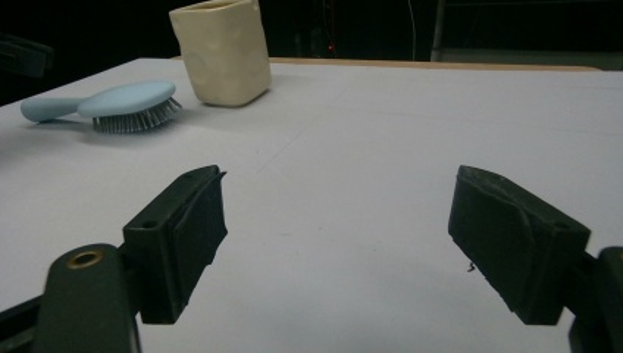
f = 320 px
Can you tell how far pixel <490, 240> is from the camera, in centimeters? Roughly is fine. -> Its depth is about 8 cm.
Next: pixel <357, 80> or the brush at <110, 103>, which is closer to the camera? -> The brush at <110, 103>, I think.
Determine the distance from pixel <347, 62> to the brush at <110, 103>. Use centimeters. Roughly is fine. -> Approximately 37 cm.
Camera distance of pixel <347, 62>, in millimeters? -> Roughly 548 mm.
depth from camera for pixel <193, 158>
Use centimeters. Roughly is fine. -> Approximately 29 cm.
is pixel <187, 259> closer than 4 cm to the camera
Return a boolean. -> false
